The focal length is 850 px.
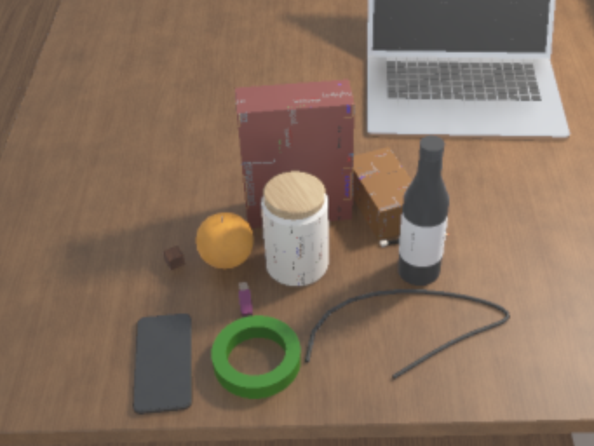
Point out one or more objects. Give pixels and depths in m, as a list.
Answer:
- bottle (424, 216): 1.082 m
- laptop (462, 40): 1.535 m

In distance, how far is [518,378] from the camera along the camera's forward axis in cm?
106.3

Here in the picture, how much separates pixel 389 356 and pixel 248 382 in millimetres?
186

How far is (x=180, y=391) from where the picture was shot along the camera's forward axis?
3.470 feet

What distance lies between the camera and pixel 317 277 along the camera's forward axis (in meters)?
1.18

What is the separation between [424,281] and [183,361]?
342 mm

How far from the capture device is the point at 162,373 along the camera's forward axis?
3.533ft

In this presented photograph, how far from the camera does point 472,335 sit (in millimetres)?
1110

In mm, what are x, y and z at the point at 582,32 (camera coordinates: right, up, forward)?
(547, 365, 1614)

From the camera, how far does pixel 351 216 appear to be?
1.27 metres

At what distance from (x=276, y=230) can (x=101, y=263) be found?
0.28 meters

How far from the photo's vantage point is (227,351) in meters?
1.09

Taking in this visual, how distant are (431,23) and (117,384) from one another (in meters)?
0.86

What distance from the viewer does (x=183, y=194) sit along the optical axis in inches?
52.06

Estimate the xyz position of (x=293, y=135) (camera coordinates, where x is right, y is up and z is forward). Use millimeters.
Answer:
(-5, 118, 1148)
